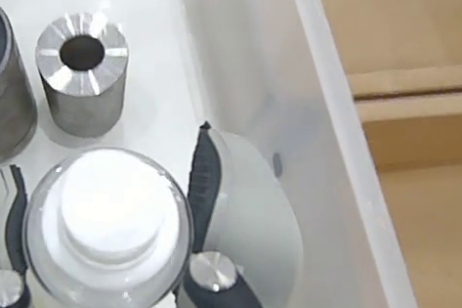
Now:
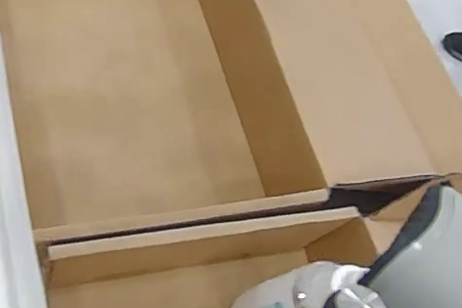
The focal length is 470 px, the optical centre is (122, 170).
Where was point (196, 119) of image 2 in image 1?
out of view
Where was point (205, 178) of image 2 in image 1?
out of view
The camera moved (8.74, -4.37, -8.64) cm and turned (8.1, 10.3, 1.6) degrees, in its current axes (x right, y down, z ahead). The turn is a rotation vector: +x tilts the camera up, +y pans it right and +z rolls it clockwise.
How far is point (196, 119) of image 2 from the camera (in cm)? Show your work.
In image 1: out of view, so can't triangulate
Depth by eye ≈ 39.8 cm
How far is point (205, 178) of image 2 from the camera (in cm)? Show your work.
In image 1: out of view, so can't triangulate
Depth by eye ≈ 37.7 cm
